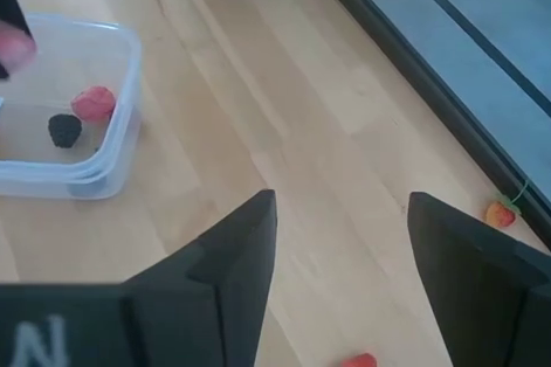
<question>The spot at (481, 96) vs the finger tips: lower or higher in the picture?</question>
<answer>In the picture, the spot at (481, 96) appears higher than the finger tips.</answer>
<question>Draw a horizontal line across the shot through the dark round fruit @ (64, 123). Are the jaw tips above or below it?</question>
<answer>In the shot, the jaw tips are below the dark round fruit @ (64, 123).</answer>
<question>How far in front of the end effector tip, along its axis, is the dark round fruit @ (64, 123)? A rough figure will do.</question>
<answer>In the gripper's forward direction, the gap from the tips to the dark round fruit @ (64, 123) measures 0.20 m.</answer>
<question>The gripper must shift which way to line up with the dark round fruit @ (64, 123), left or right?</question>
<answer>With respect to the fingers, the dark round fruit @ (64, 123) is located on the left.</answer>
